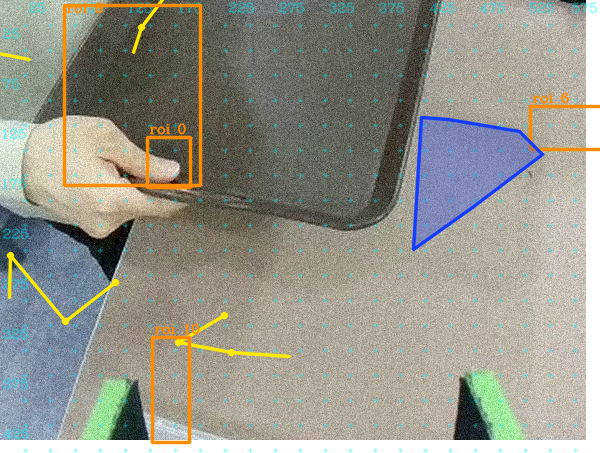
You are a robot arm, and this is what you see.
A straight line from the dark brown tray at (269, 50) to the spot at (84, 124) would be 18.4 cm long.
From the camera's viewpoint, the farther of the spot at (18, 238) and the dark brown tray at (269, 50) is the spot at (18, 238).
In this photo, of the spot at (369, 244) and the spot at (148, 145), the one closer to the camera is the spot at (148, 145).
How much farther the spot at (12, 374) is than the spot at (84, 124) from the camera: 102.4 cm.
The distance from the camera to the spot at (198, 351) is 56.3 cm.
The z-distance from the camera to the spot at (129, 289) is 59.0 cm.
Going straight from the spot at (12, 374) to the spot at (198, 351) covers 111.4 cm.
